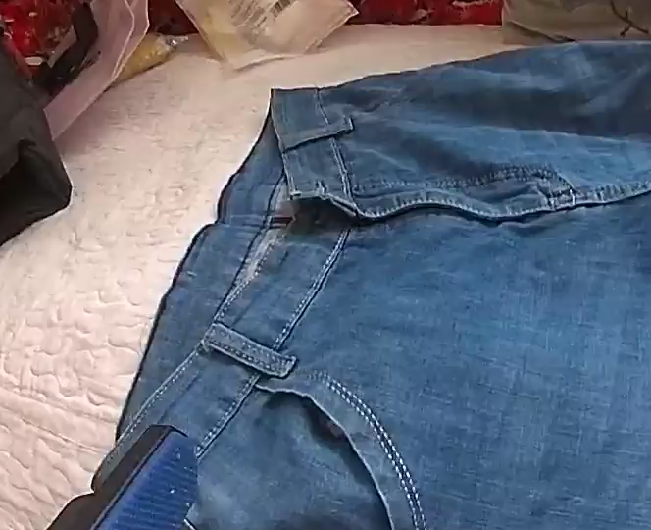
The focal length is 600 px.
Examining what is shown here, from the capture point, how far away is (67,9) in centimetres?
79.8

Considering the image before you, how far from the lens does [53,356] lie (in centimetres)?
35.3

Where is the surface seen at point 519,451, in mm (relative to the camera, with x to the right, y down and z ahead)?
(76, 76, 226)

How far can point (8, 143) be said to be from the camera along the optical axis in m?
0.450

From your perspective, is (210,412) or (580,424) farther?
(210,412)

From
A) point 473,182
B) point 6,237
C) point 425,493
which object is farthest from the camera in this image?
point 6,237

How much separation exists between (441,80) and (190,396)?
0.275 m

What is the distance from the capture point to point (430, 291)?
28.9 cm

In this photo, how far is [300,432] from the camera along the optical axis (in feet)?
0.822

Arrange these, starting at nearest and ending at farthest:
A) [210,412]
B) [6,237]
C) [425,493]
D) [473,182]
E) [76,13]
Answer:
[425,493] < [210,412] < [473,182] < [6,237] < [76,13]

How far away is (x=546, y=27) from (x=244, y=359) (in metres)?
0.417

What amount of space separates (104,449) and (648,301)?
0.286m

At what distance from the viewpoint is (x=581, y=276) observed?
280 millimetres

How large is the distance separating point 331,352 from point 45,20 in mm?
785

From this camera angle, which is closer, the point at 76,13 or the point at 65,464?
the point at 65,464

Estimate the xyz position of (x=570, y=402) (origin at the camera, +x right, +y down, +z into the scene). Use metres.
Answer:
(0.100, 0.059, 0.233)

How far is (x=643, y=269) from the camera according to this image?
0.271m

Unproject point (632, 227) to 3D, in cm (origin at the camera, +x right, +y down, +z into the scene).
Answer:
(15.8, -2.0, 28.4)

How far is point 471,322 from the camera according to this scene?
0.883ft

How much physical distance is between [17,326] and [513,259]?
0.333 metres

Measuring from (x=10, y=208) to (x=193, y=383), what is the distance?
0.305 m

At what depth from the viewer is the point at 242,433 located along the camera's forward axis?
0.891 ft

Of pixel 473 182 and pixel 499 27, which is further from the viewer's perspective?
pixel 499 27
